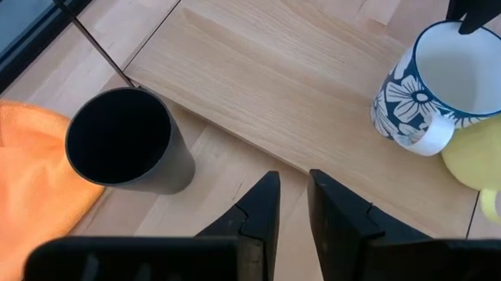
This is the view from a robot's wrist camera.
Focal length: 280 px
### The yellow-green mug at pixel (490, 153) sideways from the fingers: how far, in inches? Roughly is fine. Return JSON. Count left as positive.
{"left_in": -7}

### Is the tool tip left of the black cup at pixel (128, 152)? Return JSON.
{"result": false}

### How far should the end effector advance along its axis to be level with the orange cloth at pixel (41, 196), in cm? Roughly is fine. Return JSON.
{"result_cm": 16}

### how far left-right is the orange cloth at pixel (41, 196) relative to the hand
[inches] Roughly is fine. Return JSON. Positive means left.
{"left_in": 10}

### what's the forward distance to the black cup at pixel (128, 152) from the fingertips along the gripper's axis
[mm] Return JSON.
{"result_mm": 155}

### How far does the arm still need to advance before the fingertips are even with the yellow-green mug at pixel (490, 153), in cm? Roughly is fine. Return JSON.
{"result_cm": 12}

